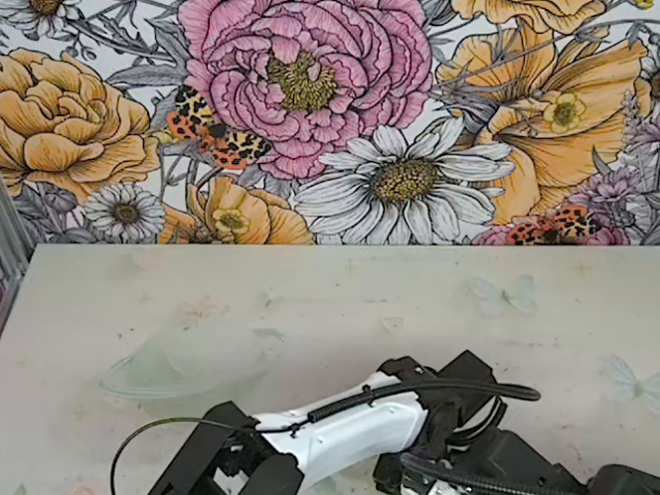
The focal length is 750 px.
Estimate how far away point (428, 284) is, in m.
1.207
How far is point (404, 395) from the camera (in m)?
0.681
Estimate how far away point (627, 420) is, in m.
1.038
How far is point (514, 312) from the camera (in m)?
1.172
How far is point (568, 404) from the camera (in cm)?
106.5
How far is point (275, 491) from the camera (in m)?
0.541
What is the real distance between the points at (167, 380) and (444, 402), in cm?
52.0
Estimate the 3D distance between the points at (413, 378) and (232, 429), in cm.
21.9
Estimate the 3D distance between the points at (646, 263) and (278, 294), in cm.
61.1
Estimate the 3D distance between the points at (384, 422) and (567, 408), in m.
0.478
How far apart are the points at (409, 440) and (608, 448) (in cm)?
42.5
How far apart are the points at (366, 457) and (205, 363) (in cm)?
51.9
